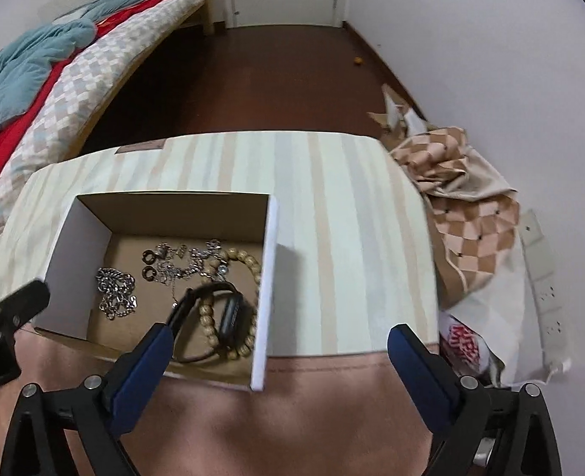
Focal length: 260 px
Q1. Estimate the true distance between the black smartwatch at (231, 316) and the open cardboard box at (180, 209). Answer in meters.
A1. 0.088 m.

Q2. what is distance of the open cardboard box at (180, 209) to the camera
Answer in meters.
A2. 0.184 m.

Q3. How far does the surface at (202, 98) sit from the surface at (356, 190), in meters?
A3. 1.087 m.

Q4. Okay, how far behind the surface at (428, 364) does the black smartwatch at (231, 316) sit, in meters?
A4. 0.089 m.

